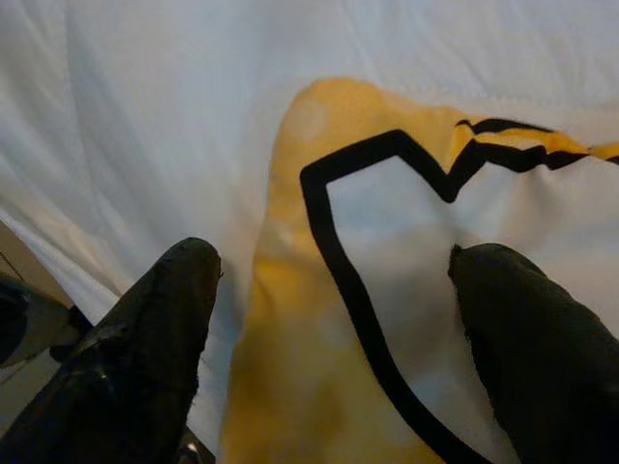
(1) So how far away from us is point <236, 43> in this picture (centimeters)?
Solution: 12.4 centimeters
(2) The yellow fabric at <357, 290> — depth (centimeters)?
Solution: 10.6 centimeters
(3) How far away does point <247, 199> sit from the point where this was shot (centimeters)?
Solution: 11.7 centimeters
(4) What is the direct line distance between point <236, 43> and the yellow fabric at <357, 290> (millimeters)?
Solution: 87 millimeters
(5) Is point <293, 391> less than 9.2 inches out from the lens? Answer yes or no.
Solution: yes
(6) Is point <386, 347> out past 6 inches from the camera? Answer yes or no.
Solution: no
